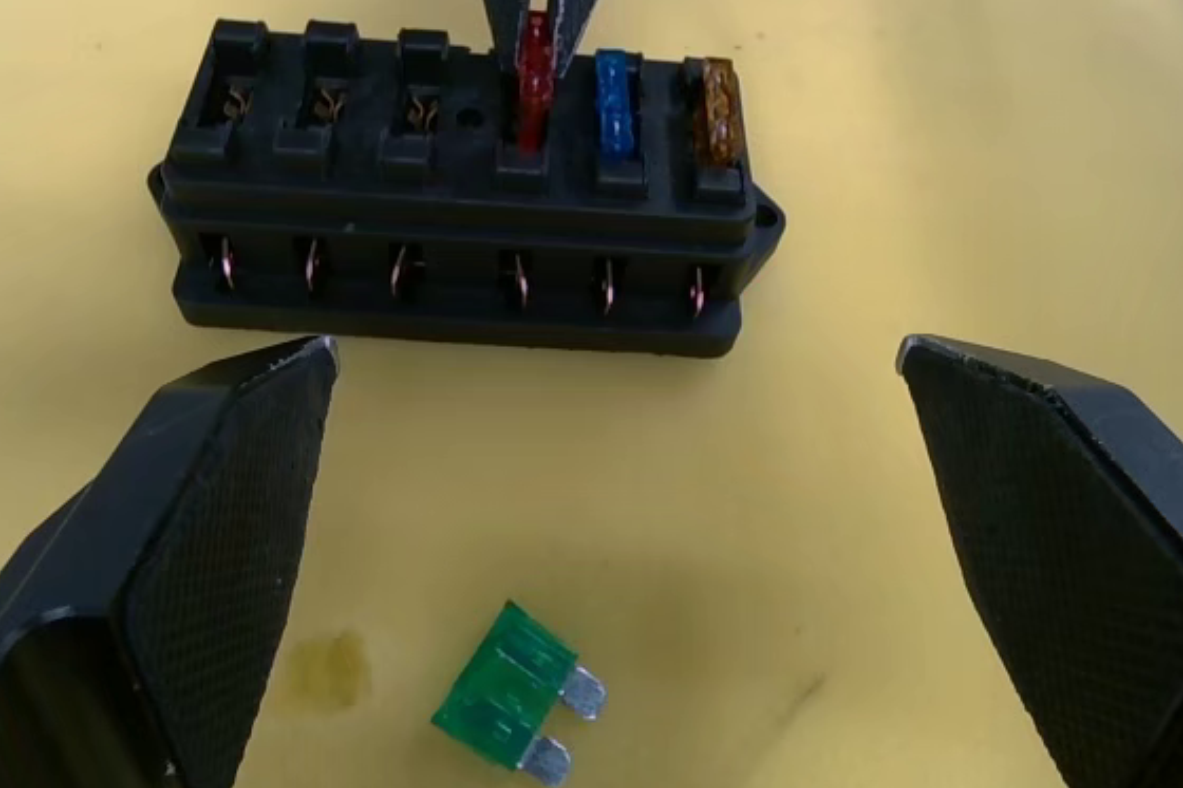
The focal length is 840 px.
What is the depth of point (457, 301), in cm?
14.3
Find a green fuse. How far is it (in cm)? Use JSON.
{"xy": [520, 670], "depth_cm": 11.6}
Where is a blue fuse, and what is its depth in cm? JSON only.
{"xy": [613, 77], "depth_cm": 14.1}
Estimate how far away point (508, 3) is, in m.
0.129
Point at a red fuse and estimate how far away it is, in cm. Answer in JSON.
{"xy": [533, 55], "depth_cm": 13.0}
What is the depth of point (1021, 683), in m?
0.077
